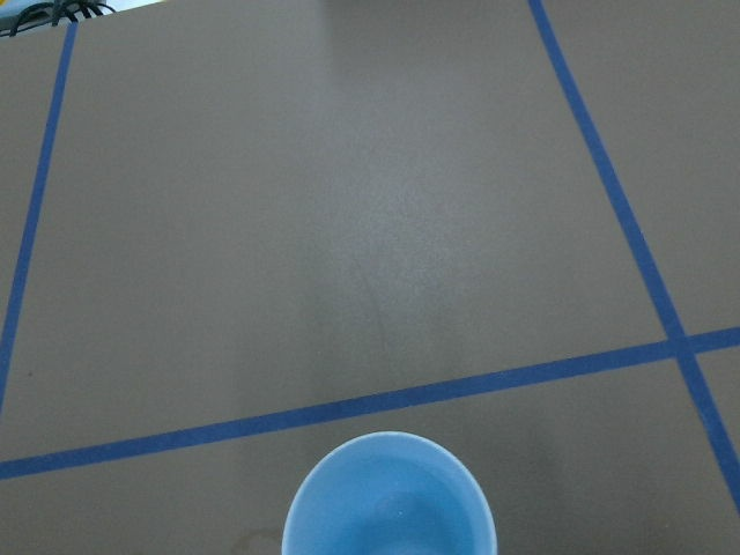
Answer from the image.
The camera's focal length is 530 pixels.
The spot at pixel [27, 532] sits 11.3 in from the camera.
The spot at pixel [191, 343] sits 12.8 in from the camera.
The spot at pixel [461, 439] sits 11.0 in from the camera.
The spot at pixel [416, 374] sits 11.7 in from the camera.
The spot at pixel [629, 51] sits 15.1 in from the camera.
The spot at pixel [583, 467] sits 10.4 in from the camera.
